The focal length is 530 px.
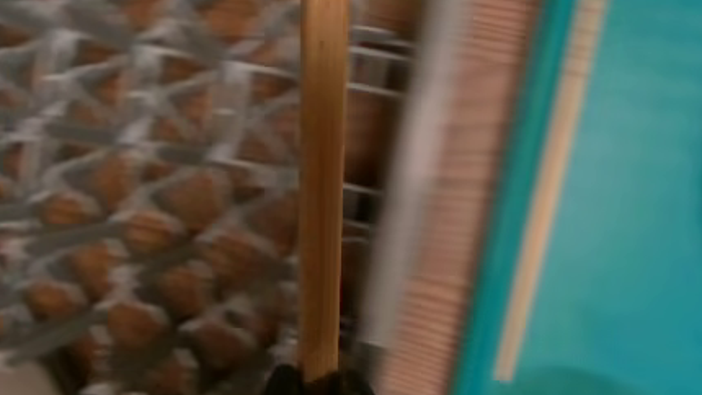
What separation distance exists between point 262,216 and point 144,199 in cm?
6.9

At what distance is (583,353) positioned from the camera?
0.969 feet

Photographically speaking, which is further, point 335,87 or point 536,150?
point 536,150

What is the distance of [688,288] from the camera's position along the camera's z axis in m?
0.290

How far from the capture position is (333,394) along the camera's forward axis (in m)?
0.082

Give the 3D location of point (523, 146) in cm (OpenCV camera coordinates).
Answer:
(9.2, -2.7, 29.1)

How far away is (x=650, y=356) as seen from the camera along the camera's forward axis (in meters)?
0.293

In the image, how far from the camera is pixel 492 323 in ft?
0.966

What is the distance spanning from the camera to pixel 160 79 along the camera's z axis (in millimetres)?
289

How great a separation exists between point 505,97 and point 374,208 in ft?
0.305

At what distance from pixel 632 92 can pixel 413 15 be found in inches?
4.78

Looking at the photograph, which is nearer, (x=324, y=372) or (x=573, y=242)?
(x=324, y=372)

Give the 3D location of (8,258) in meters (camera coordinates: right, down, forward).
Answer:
(-0.201, 0.036, 0.298)

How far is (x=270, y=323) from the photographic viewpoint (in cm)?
29.6

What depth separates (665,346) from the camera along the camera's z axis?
0.959ft

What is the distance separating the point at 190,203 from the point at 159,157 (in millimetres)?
31

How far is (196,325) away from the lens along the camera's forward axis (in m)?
0.299

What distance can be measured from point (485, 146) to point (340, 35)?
23.3cm

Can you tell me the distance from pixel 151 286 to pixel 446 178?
0.588ft

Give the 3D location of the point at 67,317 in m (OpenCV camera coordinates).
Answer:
(-0.167, 0.071, 0.301)
